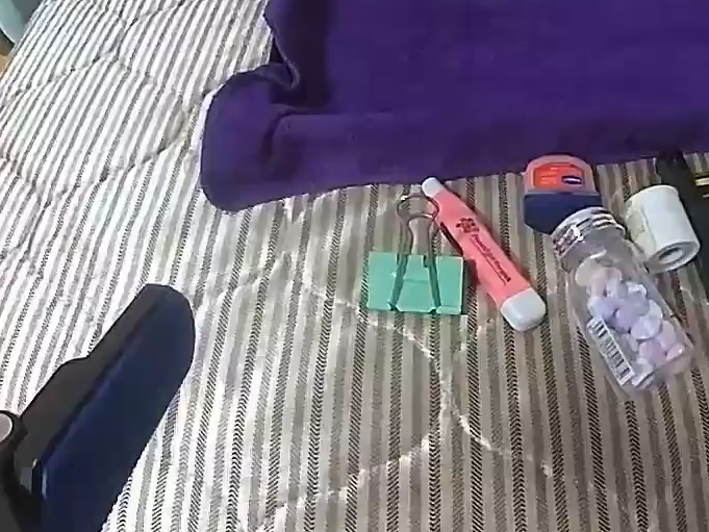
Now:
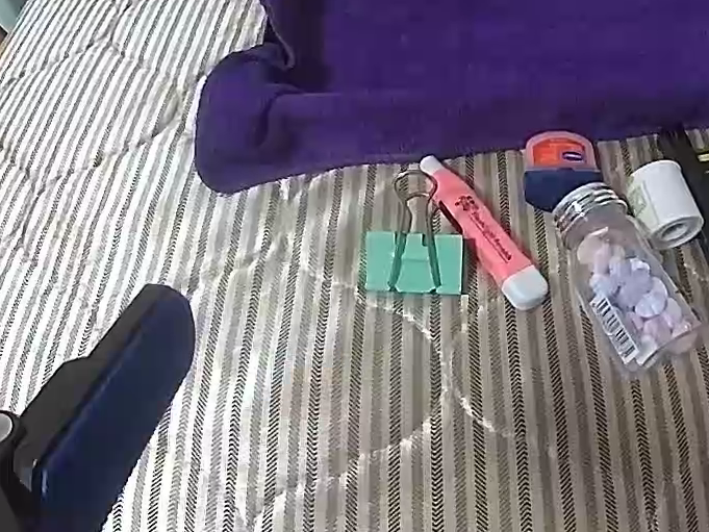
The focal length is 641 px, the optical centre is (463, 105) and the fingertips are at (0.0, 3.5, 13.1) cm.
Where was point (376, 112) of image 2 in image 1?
[379, 134]
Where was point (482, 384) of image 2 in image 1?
[480, 403]
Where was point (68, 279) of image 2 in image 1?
[74, 292]
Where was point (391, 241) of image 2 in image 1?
[392, 262]
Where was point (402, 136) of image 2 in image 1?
[404, 158]
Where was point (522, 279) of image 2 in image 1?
[520, 301]
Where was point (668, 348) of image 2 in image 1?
[663, 370]
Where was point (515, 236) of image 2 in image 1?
[515, 258]
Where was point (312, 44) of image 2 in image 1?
[317, 64]
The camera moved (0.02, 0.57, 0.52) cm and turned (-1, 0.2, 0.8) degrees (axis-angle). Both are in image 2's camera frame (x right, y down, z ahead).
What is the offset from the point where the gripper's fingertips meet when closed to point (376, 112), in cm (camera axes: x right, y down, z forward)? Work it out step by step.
In image 1: (379, 134)
Lens distortion: small
Without the rotation = (379, 134) rotated by (1, -0.2, -0.8) degrees = (377, 124)
Shift in y = 124 - 112 = 12 px
Pixels from centre = 124 - 105 = 19 px
Depth = (focal length · move down - pixels from centre · move ahead) / shift = (641 · 0.57 - 19 · 0.52) / 12 = (365.37 - 9.88) / 12 = 355.49 / 12 = 29.6 cm
Right of the camera = (x - centre x) · depth / focal length = (376 - 463) · 29.6 / 641 = -4.0 cm
Down from the camera = (y - centre y) · depth / focal length = (112 - 105) · 29.6 / 641 = 0.3 cm
From the fingertips = (right, down, depth) - fingertips = (-4.0, 0.3, 29.6) - (0.0, 3.5, 13.1) = (-4.0, -3.2, 16.5) cm
If I closed now, would that point be between the fingertips? no
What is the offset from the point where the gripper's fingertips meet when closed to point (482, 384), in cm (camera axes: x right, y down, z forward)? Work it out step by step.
In image 1: (480, 403)
Lens distortion: too large to triangulate
Depth by eye ≈ 23.8 cm
Right of the camera ≈ 0.8 cm
Down from the camera ≈ 11.1 cm
From the fingertips = (right, down, depth) - fingertips = (0.8, 11.1, 23.8) - (0.0, 3.5, 13.1) = (0.8, 7.6, 10.7) cm
If I closed now, would that point be between the fingertips? no
